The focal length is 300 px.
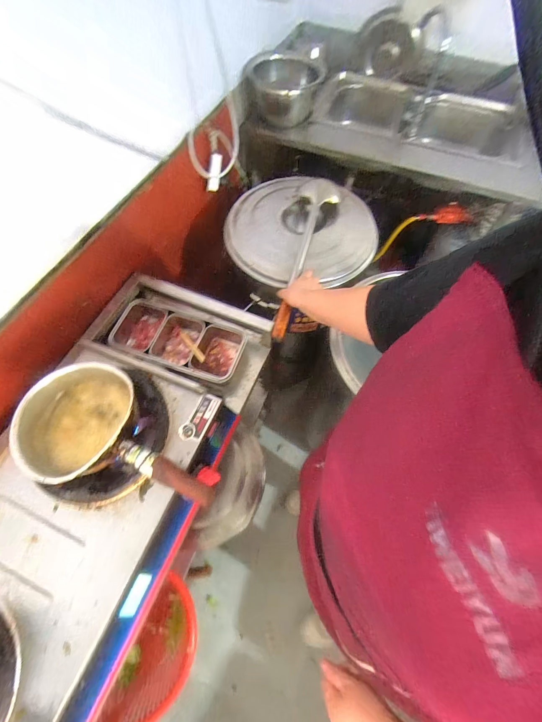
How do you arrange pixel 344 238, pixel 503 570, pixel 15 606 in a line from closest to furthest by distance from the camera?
pixel 503 570
pixel 15 606
pixel 344 238

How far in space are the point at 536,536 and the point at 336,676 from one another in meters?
0.480

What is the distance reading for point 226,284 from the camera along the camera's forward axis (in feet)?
3.677

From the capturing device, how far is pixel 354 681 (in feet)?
1.349

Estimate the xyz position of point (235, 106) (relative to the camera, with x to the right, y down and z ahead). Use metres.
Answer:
(-0.110, -0.779, 0.908)

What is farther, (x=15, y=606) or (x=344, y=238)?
(x=344, y=238)

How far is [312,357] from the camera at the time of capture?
1348 mm

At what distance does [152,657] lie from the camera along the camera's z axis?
78.1cm

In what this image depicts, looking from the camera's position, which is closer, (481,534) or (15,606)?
(481,534)

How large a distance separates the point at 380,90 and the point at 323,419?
4.410 ft

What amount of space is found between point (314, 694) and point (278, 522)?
604 mm

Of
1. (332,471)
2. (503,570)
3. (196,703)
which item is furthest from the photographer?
(196,703)

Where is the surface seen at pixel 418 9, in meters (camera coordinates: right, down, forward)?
(0.563, -1.340, 1.131)

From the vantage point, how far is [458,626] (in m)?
0.154

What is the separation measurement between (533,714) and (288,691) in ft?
4.797

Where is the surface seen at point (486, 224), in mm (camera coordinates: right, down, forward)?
(825, -525, 1138)

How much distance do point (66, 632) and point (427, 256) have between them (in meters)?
1.572

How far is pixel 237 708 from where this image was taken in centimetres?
103.6

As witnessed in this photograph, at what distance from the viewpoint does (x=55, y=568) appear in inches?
19.25

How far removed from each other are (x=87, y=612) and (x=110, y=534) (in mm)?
108

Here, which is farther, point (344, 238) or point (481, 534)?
point (344, 238)

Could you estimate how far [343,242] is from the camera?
2.729ft

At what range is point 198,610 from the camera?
113.5 centimetres
